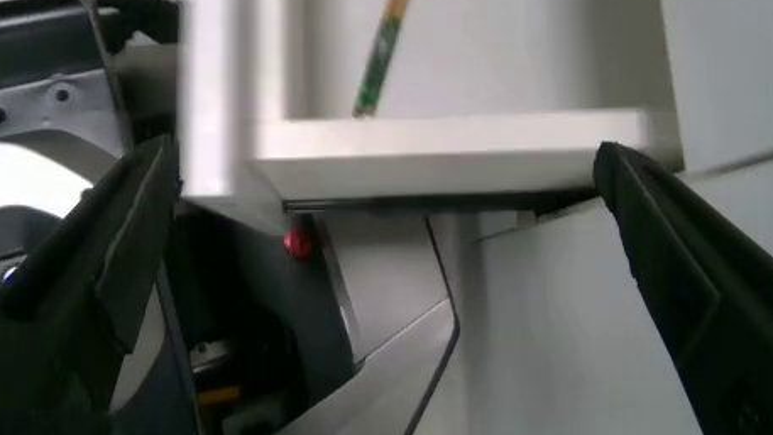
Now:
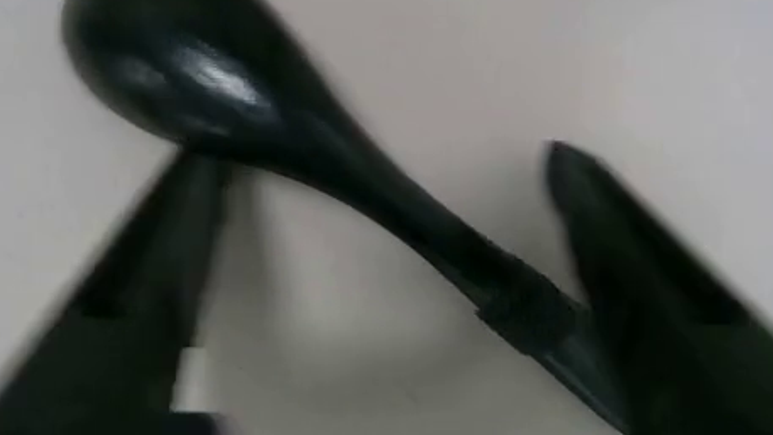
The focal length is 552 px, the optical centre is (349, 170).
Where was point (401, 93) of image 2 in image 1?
out of view
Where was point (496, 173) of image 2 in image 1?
out of view
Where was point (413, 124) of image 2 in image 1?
out of view
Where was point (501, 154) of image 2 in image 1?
out of view
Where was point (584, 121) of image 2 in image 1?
out of view
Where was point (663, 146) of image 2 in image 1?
out of view
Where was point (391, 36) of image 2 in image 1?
out of view
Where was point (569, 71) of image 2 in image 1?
out of view
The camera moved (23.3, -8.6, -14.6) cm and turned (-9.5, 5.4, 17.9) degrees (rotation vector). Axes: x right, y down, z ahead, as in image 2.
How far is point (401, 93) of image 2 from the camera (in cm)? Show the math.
Match in image 1: out of view, so can't triangulate
Depth ≈ 12.2 cm
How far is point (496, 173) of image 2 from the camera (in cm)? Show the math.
Match in image 1: out of view, so can't triangulate
Depth ≈ 12.4 cm
